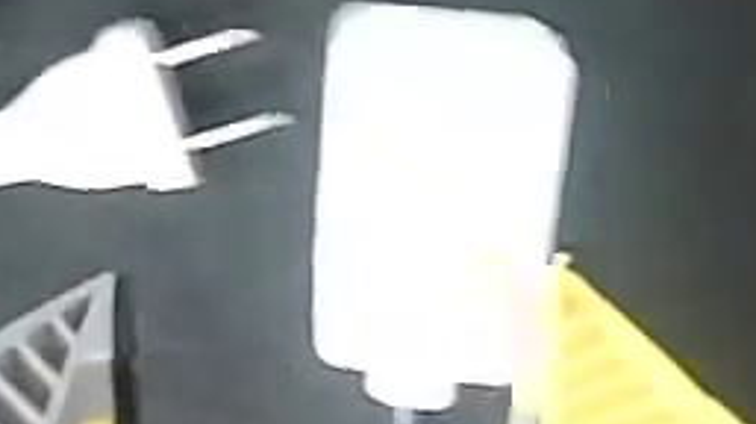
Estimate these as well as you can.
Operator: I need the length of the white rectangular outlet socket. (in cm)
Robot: 5.8
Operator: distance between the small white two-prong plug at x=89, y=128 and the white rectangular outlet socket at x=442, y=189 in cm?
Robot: 4.9
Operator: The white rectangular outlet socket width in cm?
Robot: 3.2
